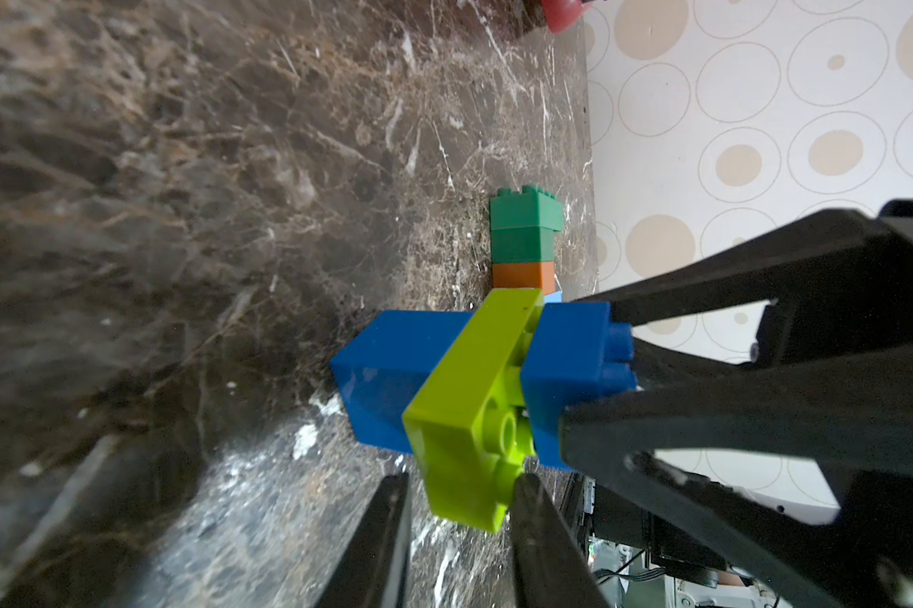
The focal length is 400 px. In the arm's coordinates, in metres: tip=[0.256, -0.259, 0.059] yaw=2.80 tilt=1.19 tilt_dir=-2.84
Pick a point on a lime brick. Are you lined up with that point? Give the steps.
Lime brick: at (465, 423)
Spot straight below the gripper: (458, 494)
Error right in the picture ≈ -0.007 m
Error up in the picture ≈ 0.017 m
Picture right, in the arm's axes = (cos(yaw), sin(yaw)) = (cos(2.80), sin(2.80)) = (-0.942, 0.335)
Picture up, in the arm's axes = (-sin(yaw), cos(yaw)) = (-0.335, -0.942)
Move = error right · picture right + error up · picture up = -0.007 · (-0.942, 0.335) + 0.017 · (-0.335, -0.942) = (0.001, -0.018) m
New position = tip + move = (0.256, -0.259) + (0.001, -0.018) = (0.257, -0.277) m
Distance to move = √(0.001² + (-0.018)²) = 0.018 m
Lined up (within 0.02 m)? 0.018 < 0.02, so yes
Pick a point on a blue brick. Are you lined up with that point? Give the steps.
Blue brick: at (580, 350)
Spot straight below the gripper: (458, 494)
Error right in the picture ≈ 0.017 m
Error up in the picture ≈ 0.030 m
Picture right, in the arm's axes = (cos(yaw), sin(yaw)) = (cos(2.80), sin(2.80)) = (-0.942, 0.335)
Picture up, in the arm's axes = (-sin(yaw), cos(yaw)) = (-0.335, -0.942)
Move = error right · picture right + error up · picture up = 0.017 · (-0.942, 0.335) + 0.030 · (-0.335, -0.942) = (-0.026, -0.023) m
New position = tip + move = (0.256, -0.259) + (-0.026, -0.023) = (0.230, -0.282) m
Distance to move = √((-0.026)² + (-0.023)²) = 0.035 m
Lined up (within 0.02 m)? 0.035 ≥ 0.02, so no
